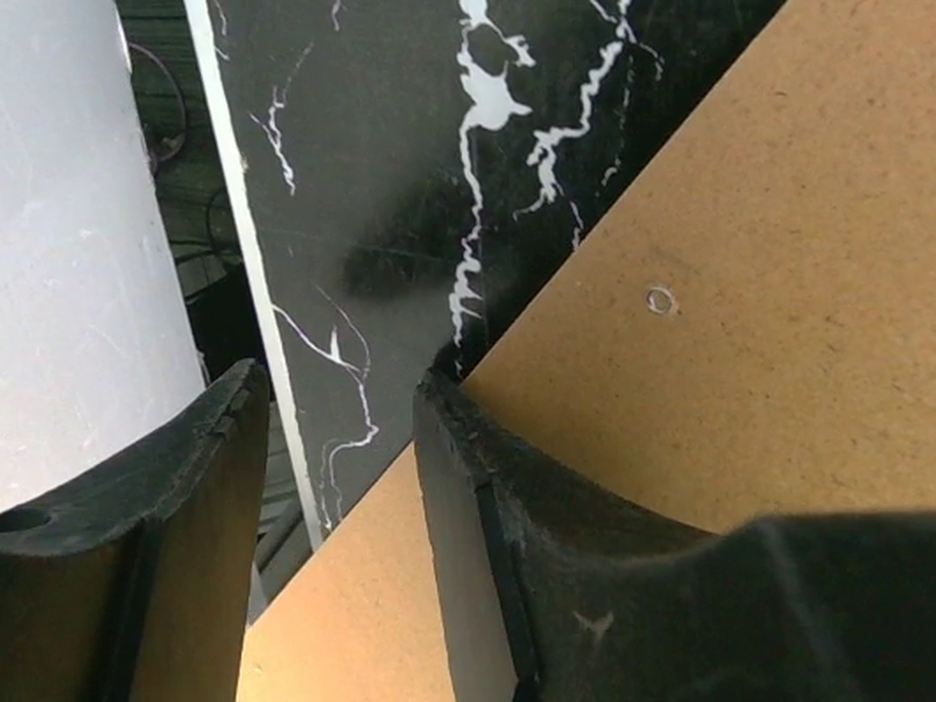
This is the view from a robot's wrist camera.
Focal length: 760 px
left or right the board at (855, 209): right
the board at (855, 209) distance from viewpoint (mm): 89
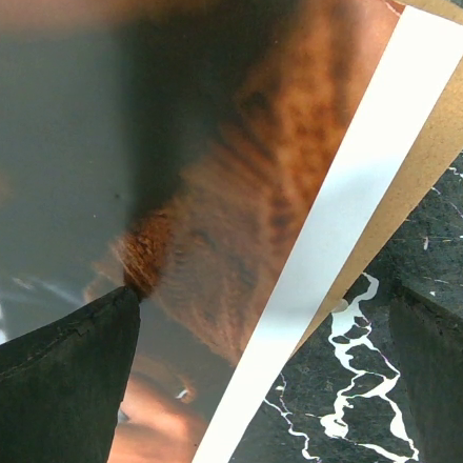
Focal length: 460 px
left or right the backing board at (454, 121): right
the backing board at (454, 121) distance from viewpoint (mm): 107
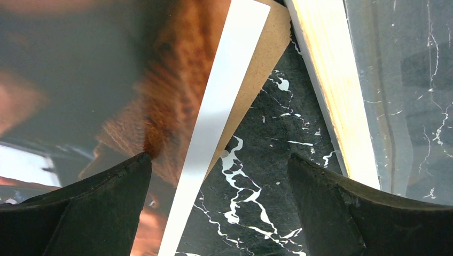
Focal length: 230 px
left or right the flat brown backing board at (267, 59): right
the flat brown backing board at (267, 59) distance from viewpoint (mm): 109
